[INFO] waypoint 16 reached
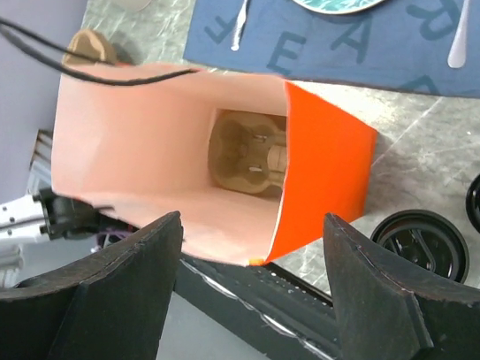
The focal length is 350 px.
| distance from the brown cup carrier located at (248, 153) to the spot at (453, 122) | 25.2 centimeters |
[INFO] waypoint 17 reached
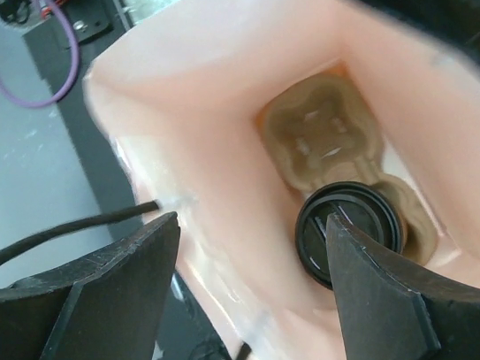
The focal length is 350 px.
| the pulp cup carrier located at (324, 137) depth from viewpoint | 35.0 centimeters |
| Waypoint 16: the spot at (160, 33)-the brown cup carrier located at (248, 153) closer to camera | the brown cup carrier located at (248, 153) |
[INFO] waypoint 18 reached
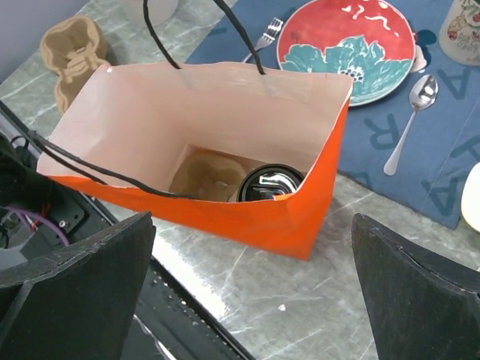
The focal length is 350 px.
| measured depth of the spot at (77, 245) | 10.9 centimeters |
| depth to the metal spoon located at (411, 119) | 50.7 centimeters |
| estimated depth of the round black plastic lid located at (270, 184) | 39.8 centimeters |
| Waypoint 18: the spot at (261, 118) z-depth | 35.9 centimeters |
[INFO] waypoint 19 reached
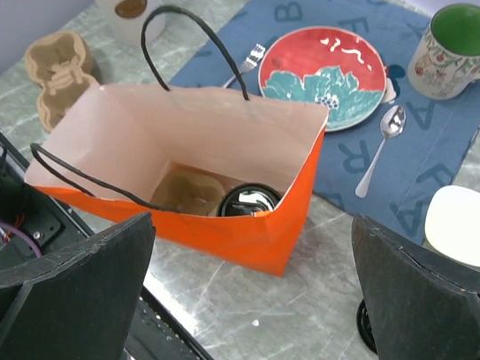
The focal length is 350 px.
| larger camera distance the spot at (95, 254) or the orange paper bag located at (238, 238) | the orange paper bag located at (238, 238) |
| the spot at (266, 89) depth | 59.4 centimeters |
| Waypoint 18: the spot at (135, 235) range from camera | 13.3 centimeters |
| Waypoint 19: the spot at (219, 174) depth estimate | 50.8 centimeters |
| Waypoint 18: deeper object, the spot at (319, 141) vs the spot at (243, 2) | the spot at (243, 2) |
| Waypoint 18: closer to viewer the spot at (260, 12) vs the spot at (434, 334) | the spot at (434, 334) |
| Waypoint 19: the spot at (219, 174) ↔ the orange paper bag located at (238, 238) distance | 19.9 centimeters |
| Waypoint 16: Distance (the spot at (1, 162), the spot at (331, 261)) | 81.5 centimeters |
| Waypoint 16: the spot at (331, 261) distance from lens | 13.1 centimeters |
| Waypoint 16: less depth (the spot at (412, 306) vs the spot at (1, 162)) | the spot at (412, 306) |
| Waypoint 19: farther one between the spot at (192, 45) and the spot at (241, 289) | the spot at (192, 45) |
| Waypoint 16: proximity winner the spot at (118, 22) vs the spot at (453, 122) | the spot at (453, 122) |
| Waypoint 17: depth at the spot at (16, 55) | 46.7 centimeters |
